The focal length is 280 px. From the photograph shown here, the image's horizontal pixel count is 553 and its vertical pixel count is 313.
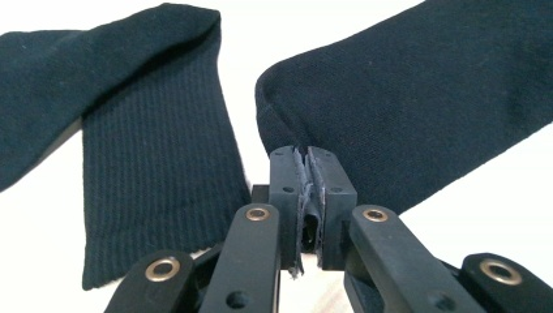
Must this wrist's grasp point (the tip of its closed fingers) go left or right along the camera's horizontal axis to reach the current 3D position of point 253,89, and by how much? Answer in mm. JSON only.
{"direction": "left", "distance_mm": 20}

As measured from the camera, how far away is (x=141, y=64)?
0.156 metres

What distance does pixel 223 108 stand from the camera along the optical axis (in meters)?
0.136

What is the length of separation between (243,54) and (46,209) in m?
0.124

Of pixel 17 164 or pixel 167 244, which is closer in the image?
pixel 167 244

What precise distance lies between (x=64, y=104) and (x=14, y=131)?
2.9cm

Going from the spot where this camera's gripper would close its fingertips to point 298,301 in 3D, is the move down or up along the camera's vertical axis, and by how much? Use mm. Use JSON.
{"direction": "down", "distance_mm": 48}

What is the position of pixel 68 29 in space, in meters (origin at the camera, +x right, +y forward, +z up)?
(-0.130, 0.175, 0.080)

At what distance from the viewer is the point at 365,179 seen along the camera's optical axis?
0.356 feet

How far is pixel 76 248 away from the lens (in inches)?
4.94

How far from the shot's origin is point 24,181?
0.464 ft

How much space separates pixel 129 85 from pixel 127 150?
44 millimetres

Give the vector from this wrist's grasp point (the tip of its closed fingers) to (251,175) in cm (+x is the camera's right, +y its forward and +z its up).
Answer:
(-2.0, -0.2, 0.0)

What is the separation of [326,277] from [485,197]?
73 millimetres

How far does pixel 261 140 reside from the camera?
0.119m

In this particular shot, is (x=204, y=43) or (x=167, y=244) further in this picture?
(x=204, y=43)

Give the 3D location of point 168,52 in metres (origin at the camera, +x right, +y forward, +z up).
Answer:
(-0.061, 0.159, 0.058)

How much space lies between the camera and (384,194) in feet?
0.339

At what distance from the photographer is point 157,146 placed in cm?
12.8

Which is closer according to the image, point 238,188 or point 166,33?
point 238,188

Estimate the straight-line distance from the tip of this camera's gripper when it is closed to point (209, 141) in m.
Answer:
0.044

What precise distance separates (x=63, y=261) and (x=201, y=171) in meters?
0.076

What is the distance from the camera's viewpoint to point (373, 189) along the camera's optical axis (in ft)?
0.346

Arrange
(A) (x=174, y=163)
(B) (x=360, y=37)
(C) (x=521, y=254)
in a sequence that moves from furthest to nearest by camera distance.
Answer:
(B) (x=360, y=37), (A) (x=174, y=163), (C) (x=521, y=254)

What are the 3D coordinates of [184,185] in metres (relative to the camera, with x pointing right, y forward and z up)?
(-0.037, 0.113, -0.012)

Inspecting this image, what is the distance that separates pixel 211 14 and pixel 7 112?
12.3 cm

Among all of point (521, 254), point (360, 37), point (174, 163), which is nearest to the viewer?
point (521, 254)
